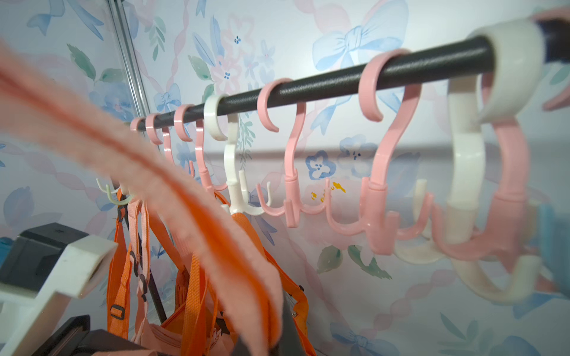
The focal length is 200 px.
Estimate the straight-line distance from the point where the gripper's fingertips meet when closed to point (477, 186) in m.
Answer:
0.122

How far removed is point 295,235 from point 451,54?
435 mm

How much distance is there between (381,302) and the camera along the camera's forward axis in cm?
40.3

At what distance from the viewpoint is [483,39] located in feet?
0.286

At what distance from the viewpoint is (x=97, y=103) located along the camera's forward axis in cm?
59.3

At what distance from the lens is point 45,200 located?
0.515 m

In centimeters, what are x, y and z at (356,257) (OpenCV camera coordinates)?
(17.3, 15.2, 41.0)

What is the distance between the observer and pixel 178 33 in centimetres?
53.1

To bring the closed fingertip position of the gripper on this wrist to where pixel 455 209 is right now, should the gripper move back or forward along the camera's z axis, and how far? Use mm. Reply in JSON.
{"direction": "forward", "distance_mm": 18}

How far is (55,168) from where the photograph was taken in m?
0.526

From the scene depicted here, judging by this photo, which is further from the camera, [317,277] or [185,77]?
[185,77]

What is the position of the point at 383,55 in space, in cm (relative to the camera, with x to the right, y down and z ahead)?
(6.2, -6.3, 11.0)

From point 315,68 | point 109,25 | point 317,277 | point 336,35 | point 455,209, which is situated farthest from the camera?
point 109,25

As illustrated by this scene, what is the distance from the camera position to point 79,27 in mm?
547

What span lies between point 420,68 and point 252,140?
41.1cm

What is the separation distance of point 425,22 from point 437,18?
1.2 centimetres

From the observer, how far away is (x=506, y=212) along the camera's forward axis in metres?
0.101

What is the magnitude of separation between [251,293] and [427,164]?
34.6 centimetres

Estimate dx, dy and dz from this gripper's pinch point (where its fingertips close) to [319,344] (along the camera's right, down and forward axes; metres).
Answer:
(0.124, 0.360, 0.430)

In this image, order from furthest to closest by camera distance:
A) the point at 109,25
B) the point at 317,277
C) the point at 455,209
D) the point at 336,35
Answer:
the point at 109,25, the point at 317,277, the point at 336,35, the point at 455,209

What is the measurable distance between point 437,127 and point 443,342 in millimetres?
354

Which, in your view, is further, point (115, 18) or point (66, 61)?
point (115, 18)

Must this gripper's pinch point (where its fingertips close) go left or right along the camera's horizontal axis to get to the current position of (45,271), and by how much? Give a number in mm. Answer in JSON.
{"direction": "left", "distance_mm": 139}

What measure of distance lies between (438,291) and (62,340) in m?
0.488

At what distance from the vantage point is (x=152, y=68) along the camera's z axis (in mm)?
627

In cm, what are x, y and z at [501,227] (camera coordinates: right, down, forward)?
(11.7, 2.3, 10.1)

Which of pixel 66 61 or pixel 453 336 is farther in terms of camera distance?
pixel 66 61
